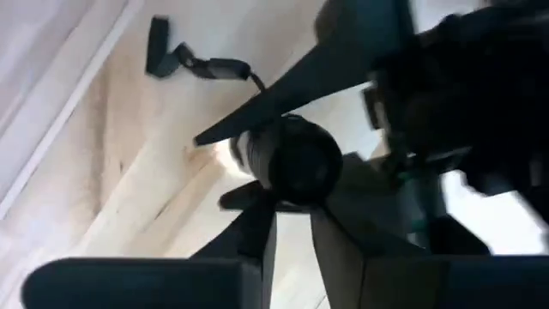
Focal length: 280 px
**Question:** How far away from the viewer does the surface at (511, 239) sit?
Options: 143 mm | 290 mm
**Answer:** 290 mm

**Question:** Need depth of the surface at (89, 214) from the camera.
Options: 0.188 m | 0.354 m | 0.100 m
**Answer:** 0.188 m

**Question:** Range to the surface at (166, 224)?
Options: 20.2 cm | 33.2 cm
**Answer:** 20.2 cm

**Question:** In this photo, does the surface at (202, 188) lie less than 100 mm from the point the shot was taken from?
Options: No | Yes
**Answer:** No

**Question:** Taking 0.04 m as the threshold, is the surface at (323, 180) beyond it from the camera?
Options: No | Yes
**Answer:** Yes

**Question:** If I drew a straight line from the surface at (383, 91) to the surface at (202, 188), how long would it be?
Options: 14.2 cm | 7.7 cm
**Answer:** 14.2 cm

